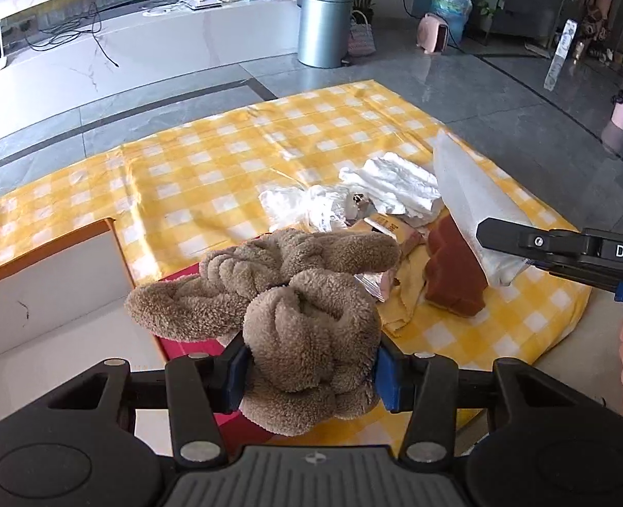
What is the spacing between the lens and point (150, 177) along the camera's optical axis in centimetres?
49.7

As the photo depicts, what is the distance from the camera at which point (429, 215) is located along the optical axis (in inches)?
18.35

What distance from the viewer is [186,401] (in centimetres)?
7.8

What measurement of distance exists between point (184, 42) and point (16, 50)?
31.71 inches

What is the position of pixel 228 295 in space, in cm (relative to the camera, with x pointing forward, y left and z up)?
(14.4, 3.2, -1.6)

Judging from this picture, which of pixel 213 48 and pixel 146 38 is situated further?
pixel 213 48

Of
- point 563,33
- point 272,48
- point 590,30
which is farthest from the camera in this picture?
point 590,30

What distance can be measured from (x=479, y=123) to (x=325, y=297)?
166.3 centimetres

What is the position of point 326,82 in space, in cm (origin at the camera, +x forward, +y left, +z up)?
(158.4, -6.4, 75.0)

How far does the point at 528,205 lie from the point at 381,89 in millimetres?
382

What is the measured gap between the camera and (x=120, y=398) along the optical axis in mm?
75

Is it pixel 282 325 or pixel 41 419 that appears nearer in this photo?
pixel 41 419

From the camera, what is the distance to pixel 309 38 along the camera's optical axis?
1602mm

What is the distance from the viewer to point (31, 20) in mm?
1126

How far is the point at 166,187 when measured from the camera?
1.590ft

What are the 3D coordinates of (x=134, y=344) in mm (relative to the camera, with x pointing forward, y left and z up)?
(340, 172, -89)

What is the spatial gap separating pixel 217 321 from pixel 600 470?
0.125 metres

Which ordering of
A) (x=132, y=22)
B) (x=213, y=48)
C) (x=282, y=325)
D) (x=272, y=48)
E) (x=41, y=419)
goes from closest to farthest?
(x=41, y=419)
(x=282, y=325)
(x=132, y=22)
(x=213, y=48)
(x=272, y=48)

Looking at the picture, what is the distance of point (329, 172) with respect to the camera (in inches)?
20.91

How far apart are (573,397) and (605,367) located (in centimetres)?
46.6

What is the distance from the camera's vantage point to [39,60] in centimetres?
110.5

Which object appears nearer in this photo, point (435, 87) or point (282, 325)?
point (282, 325)

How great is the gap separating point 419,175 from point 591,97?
8.995 feet
